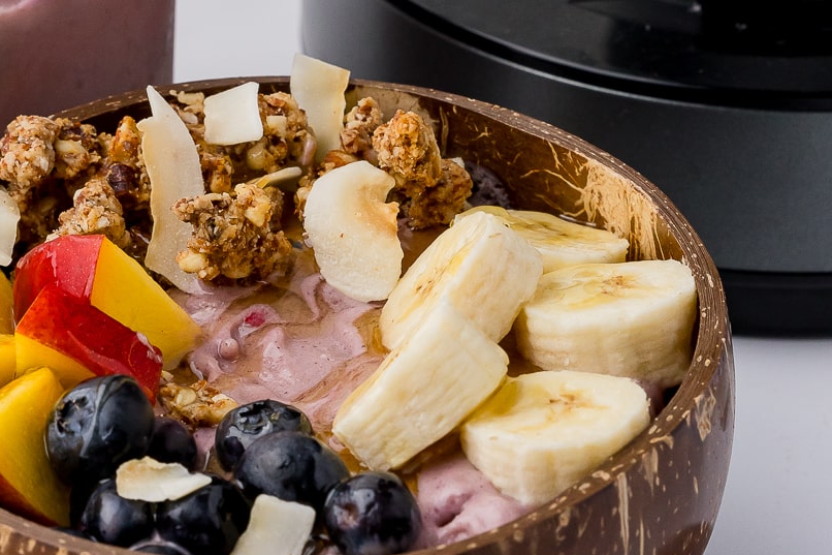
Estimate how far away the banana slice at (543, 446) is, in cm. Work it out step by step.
Opposite edges: (496, 488), (635, 381)
Real span ≈ 2.7 cm
Apparent span = √((635 - 496)² + (488 - 381)²) = 175 px
Focal length ≈ 4280 px
Distance from the camera = focal length · real span / apparent span = 4280 · 2.7 / 175 = 66.0 cm
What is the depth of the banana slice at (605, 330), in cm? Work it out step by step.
Opposite edges: (514, 322), (695, 322)
Real span ≈ 2.9 cm
Apparent span = 695 - 514 = 181 px
Distance from the camera = focal length · real span / apparent span = 4280 · 2.9 / 181 = 68.6 cm
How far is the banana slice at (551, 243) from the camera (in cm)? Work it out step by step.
Opposite edges: (458, 214), (620, 262)
Real span ≈ 2.8 cm
Apparent span = √((620 - 458)² + (262 - 214)²) = 169 px
Distance from the camera = focal length · real span / apparent span = 4280 · 2.8 / 169 = 70.9 cm
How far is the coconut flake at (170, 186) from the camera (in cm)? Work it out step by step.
Opposite edges: (168, 103), (178, 288)
Real span ≈ 3.1 cm
Apparent span = √((178 - 168)² + (288 - 103)²) = 185 px
Distance from the camera = focal length · real span / apparent span = 4280 · 3.1 / 185 = 71.7 cm
